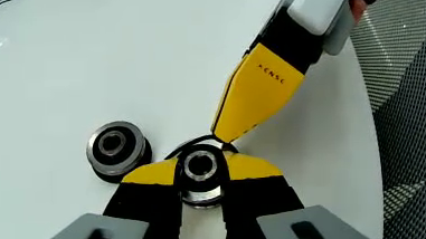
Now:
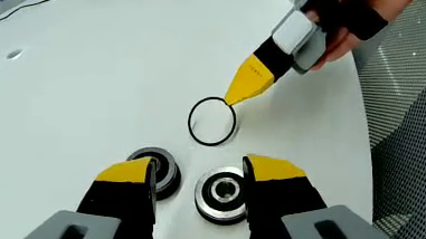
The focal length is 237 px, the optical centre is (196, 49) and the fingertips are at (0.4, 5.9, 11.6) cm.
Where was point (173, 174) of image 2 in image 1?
[141, 150]
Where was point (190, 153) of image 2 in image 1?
[164, 130]
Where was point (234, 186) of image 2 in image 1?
[210, 161]
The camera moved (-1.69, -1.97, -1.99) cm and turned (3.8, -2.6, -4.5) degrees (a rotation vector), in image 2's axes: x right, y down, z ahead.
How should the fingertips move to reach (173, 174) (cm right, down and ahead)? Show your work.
Match in image 1: (141, 150)
Lens distortion: too large to triangulate
Depth by eye ≈ 15.6 cm
Right of the camera ≈ -1.7 cm
Down from the camera ≈ 9.2 cm
Offset = (right, down, depth) − fingertips = (-1.7, 9.2, 15.6) − (0.4, 5.9, 11.6) = (-2.1, 3.3, 4.0) cm
If I closed now, would that point be between the fingertips? no
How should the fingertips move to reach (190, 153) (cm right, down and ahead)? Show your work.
Match in image 1: (164, 130)
Lens distortion: small
With the camera's turn undone = (164, 130) rotated by (-3.8, 2.6, 4.5) degrees = (167, 145)
Shift in x = 167 − 190 = -23 px
Pixels from centre = 167 − 196 = -29 px
Depth = (focal length × move right − pixels from centre × move ahead) ÷ shift = (237 × (-1.69) − (-29) × (-1.99)) ÷ (-23) = (-400.53 − 57.71) ÷ (-23) = -458.24 ÷ (-23) = 19.9 cm
Right of the camera ≈ -0.5 cm
Down from the camera ≈ 9.4 cm
Offset = (right, down, depth) − fingertips = (-0.5, 9.4, 19.9) − (0.4, 5.9, 11.6) = (-0.9, 3.5, 8.3) cm
If I closed now, would that point be between the fingertips? no
